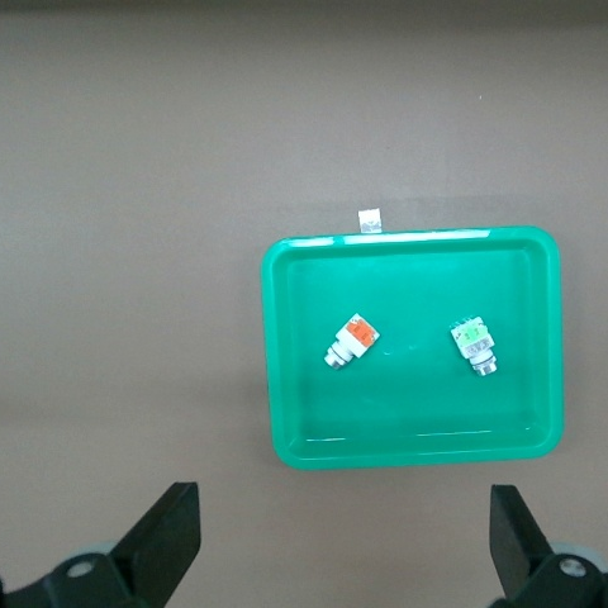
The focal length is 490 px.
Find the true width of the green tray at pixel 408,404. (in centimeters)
32.9 cm
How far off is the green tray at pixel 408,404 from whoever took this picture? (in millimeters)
584 mm
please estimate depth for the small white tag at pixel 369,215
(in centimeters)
57.1 cm
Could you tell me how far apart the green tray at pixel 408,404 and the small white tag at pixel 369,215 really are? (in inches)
8.9 in
